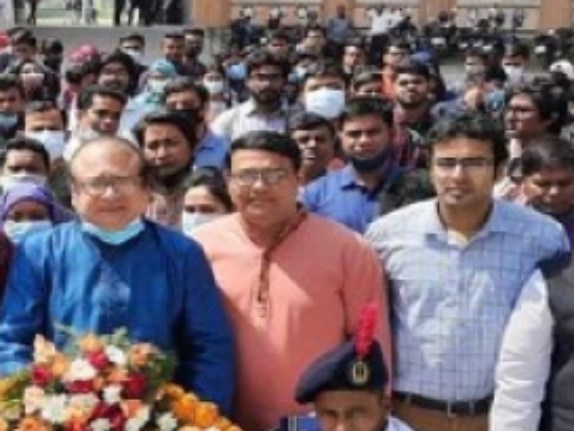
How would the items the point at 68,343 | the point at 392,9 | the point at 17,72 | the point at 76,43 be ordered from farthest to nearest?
the point at 392,9 → the point at 76,43 → the point at 17,72 → the point at 68,343

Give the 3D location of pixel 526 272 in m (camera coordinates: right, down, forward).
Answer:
(0.85, 0.21, 4.25)

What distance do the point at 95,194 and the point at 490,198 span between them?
148 centimetres

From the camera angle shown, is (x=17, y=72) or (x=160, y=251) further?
(x=17, y=72)

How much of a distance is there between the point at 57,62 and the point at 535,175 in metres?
12.2

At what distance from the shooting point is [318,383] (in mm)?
3512

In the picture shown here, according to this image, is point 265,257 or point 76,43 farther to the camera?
point 76,43

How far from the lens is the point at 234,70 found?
14718 mm

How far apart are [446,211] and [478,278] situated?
0.90ft

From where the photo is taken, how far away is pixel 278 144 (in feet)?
13.7

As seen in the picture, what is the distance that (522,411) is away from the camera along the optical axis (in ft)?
12.9

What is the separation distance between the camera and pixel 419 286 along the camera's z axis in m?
4.24

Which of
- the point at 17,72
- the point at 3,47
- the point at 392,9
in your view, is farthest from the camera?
the point at 392,9

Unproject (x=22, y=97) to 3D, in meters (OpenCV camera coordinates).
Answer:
(-2.21, -1.00, 9.32)

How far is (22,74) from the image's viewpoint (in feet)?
35.0

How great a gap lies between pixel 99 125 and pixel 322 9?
28.6 m

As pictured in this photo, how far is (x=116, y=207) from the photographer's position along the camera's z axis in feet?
12.4

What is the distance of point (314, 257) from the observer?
4.12m

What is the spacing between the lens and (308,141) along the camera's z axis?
6.49 meters

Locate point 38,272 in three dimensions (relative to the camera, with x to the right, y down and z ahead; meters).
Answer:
(-0.86, 0.19, 3.83)

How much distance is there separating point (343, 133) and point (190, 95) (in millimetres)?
1942

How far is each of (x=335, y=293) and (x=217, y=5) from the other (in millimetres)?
30966
